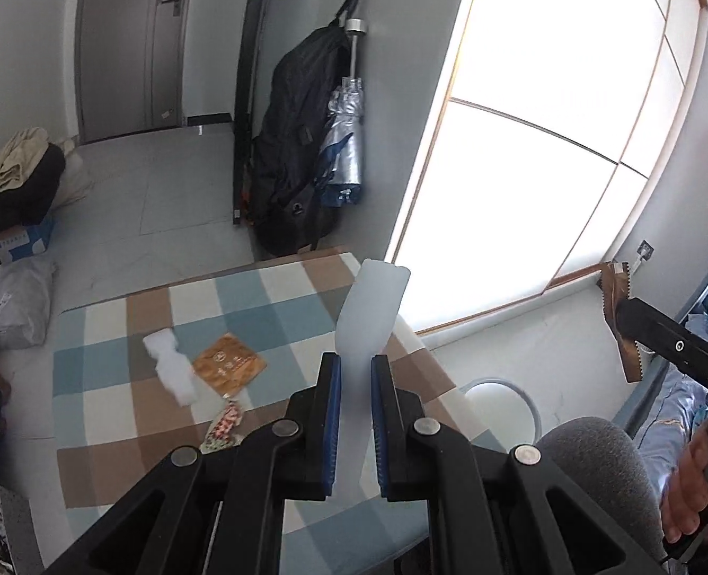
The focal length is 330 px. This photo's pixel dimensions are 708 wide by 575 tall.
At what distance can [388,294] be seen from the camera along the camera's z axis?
0.140 m

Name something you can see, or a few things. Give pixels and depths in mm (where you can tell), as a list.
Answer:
- checked table (105, 401): 253 mm
- white foam strip (367, 311): 136 mm
- red-and-green wrapper (224, 425): 266 mm
- grey bag (9, 311)
- box (25, 242)
- round white bin (510, 406): 628 mm

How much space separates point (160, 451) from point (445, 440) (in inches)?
11.36

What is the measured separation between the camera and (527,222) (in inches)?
27.07

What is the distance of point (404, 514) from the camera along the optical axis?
0.248 m

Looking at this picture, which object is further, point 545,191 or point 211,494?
point 545,191

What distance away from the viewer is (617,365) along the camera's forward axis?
41.08 inches

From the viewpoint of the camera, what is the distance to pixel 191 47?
1.610m

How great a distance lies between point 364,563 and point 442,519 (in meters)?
0.251

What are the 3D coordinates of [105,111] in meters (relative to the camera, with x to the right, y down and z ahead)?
(-1.807, -1.278, 1.601)

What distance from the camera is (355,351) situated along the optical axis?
0.129 meters

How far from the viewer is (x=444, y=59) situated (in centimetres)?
32.6

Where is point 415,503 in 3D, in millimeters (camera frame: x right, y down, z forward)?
(58, 204, 257)

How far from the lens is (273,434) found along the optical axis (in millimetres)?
75

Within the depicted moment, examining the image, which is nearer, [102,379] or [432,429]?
[432,429]

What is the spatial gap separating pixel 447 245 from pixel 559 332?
873 mm

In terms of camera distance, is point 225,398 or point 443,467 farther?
point 225,398

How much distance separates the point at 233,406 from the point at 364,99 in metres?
0.509
